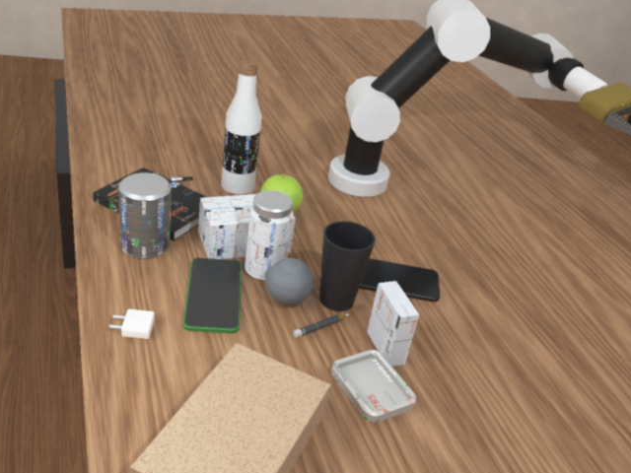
The box at pixel (392, 322) lies at roughly 863 mm from the camera.
From where the picture was taken, the ball at pixel (289, 282) is about 922 mm away.
As the crow flies, the charger at pixel (136, 323) to the ball at pixel (289, 282) is 207 mm.
In camera coordinates, the charger at pixel (136, 323) has a depth of 866 mm.
For the point at (446, 112) versus the pen at pixel (317, 325), the deeper object is the point at (446, 112).
Looking at the point at (290, 300) and the point at (75, 13), the camera sits closer to the point at (290, 300).
In this image, the depth of the point at (245, 361) is roughly 795 mm.
For the point at (428, 110) versus the point at (537, 269), the deeper object is the point at (428, 110).
